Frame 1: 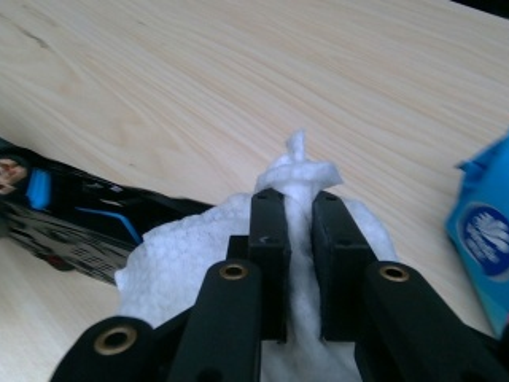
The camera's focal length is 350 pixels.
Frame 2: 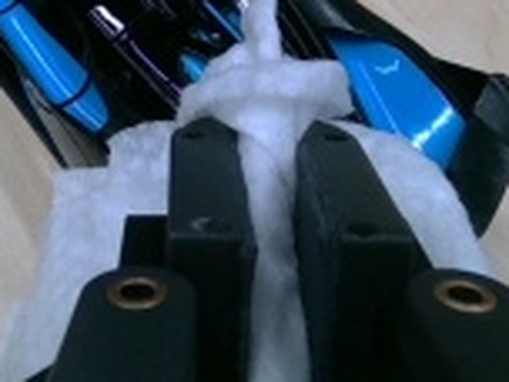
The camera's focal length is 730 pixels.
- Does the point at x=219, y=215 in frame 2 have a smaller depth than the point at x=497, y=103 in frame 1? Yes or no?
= yes
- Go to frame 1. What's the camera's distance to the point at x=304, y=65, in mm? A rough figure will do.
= 288
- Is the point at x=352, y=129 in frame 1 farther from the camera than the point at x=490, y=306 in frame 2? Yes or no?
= yes
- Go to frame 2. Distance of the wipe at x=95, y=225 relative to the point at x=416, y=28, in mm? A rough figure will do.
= 120
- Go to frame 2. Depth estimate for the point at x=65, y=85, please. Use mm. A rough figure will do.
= 147
